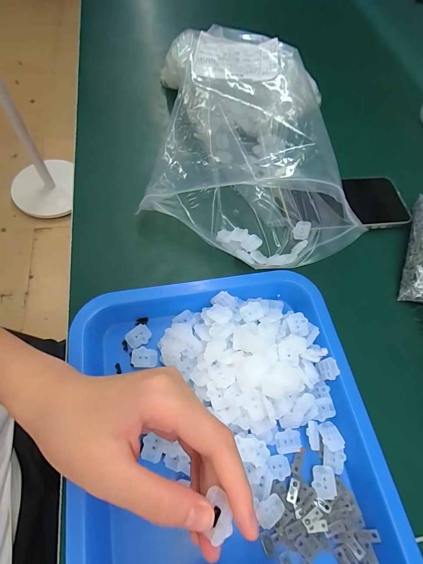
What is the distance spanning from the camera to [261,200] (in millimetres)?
330

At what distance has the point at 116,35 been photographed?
452 millimetres

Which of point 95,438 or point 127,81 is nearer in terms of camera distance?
point 95,438

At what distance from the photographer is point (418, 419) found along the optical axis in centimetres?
27.2

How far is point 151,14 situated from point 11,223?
0.883m

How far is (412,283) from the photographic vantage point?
0.312 m

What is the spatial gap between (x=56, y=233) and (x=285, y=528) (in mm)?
1117

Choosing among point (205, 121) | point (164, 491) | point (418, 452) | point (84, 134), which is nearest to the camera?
point (164, 491)

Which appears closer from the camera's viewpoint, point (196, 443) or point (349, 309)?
point (196, 443)

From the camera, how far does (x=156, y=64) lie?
17.21 inches

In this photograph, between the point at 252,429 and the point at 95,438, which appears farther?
the point at 252,429

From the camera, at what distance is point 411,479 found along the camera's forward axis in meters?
0.249

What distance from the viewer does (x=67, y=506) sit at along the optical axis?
0.218 m

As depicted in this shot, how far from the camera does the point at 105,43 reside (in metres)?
0.442

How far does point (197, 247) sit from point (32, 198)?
3.425ft

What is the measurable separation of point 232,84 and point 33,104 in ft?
4.290

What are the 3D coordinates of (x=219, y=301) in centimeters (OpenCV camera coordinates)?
(0.7, 1.8, 27.0)

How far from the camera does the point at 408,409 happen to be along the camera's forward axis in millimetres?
276

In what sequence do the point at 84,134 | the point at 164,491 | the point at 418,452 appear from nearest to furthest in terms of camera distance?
the point at 164,491, the point at 418,452, the point at 84,134

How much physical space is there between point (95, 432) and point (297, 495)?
0.541 feet

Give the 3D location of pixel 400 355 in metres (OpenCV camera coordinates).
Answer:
(0.190, 0.074, 0.297)

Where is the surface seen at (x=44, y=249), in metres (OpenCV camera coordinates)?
(-0.593, -0.116, 1.050)

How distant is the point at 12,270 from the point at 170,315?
3.263 ft
